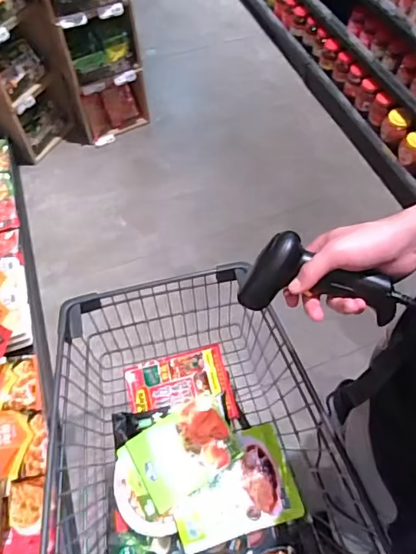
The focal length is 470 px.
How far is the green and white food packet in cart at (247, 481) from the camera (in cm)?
91.0
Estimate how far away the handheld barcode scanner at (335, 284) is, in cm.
51.0
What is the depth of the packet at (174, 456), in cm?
92.9
